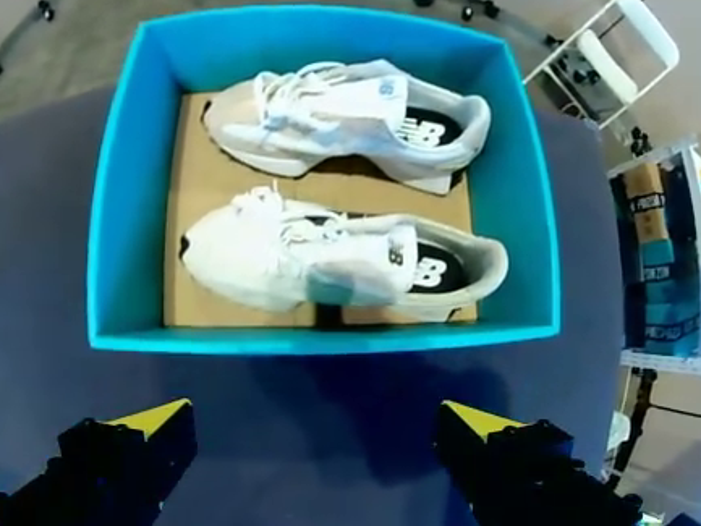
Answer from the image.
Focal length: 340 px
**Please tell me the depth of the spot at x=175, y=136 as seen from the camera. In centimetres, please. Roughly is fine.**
35 cm or so.

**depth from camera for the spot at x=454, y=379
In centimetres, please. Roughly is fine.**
37 cm from the camera.

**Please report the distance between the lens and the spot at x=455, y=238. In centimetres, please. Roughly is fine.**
Estimated at 30 cm.

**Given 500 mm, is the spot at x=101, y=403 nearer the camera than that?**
Yes

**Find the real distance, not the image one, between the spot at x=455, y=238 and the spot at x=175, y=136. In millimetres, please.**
Just about 328 mm.

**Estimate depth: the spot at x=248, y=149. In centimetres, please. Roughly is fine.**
It's 32 cm away.

